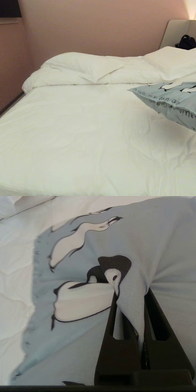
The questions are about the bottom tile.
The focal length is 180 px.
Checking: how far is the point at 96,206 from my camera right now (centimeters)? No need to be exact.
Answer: 76 cm
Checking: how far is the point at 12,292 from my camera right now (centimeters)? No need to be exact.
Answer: 71 cm
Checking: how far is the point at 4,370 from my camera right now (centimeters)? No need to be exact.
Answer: 55 cm
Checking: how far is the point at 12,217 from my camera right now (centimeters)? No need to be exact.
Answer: 91 cm
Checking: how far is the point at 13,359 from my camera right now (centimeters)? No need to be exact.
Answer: 56 cm
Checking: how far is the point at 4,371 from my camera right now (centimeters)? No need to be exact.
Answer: 55 cm
